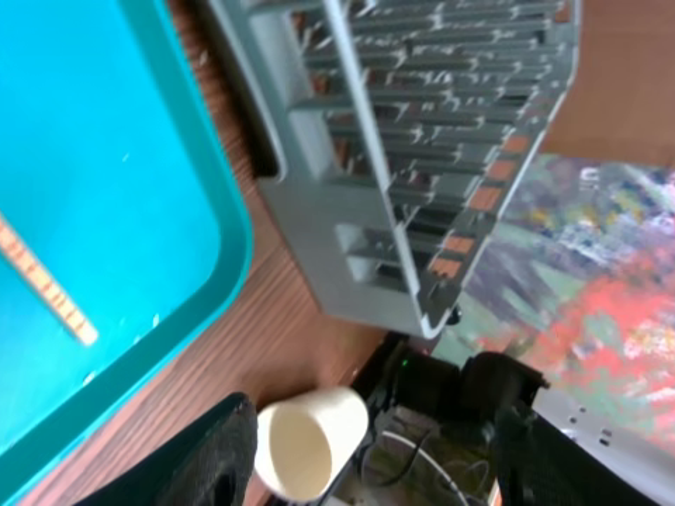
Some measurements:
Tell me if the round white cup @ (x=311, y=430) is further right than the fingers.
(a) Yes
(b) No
b
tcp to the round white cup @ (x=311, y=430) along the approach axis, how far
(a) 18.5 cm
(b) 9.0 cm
a
